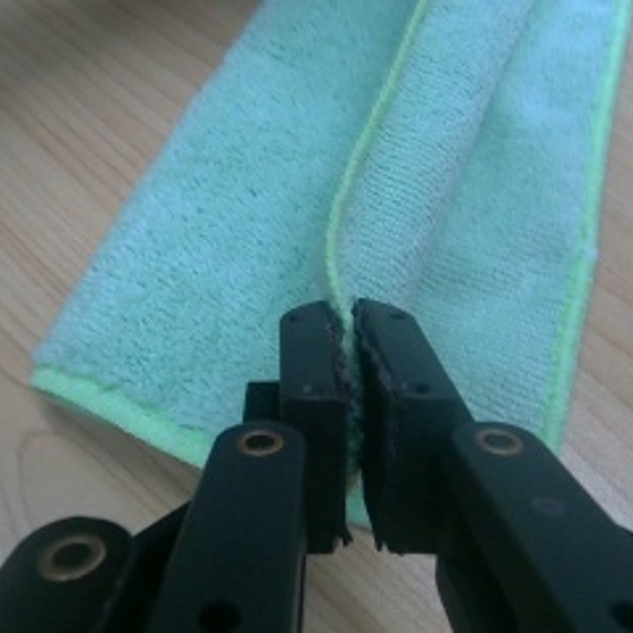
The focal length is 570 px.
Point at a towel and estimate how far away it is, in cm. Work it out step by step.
Pixel: (375, 170)
Endpoints: (109, 233), (594, 233)
Size in pixels = 594 − 109 = 485 px
Real size ≈ 13.9 cm
Distance = focal length × real size / size in pixels = 570 × 13.9 / 485 = 16.3 cm
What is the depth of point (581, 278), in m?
0.151
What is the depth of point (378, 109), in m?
0.169
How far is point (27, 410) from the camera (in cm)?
15.1
